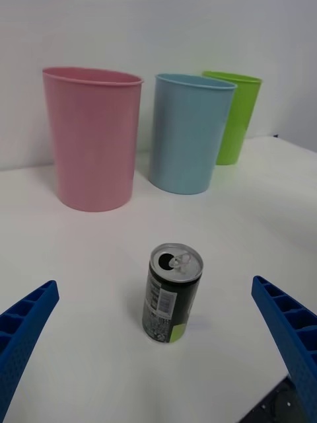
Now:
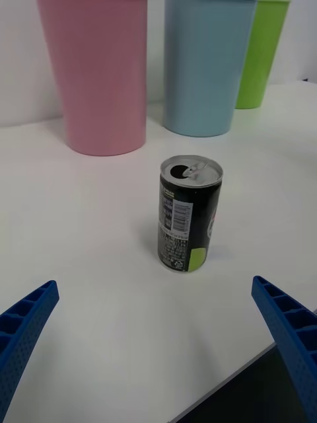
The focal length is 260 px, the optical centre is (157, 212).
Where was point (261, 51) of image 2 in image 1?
[239, 118]
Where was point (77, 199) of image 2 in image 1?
[67, 259]
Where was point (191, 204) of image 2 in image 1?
[175, 293]
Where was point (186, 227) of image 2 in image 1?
[170, 309]
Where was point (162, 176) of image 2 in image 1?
[151, 267]
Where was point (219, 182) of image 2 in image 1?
[199, 275]
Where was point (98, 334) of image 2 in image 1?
[87, 411]
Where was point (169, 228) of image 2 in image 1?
[155, 308]
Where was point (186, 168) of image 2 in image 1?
[172, 257]
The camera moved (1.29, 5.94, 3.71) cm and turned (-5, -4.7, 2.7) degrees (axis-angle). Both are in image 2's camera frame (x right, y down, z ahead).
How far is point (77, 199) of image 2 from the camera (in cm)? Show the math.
Same point in image 1: (67, 259)
Lens distortion: small
Without the rotation = (67, 259) rotated by (5, 4.7, -2.7) degrees = (93, 239)
Parallax in y = 239 - 199 = 40 px
Pixels from centre = 239 - 212 = 27 px
Depth = (focal length × move down - pixels from centre × move ahead) / parallax = (260 × 5.94 - 27 × 3.71) / 40 = (1544.4 - 100.17) / 40 = 1444.23 / 40 = 36.1 cm
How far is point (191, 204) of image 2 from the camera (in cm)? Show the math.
Same point in image 1: (175, 293)
Lens distortion: small
Without the rotation = (175, 293) rotated by (5, 4.7, -2.7) degrees = (199, 268)
Parallax in y = 268 - 204 = 64 px
Pixels from centre = 268 - 212 = 56 px
Depth = (focal length × move down - pixels from centre × move ahead) / parallax = (260 × 5.94 - 56 × 3.71) / 64 = (1544.4 - 207.76) / 64 = 1336.64 / 64 = 20.9 cm
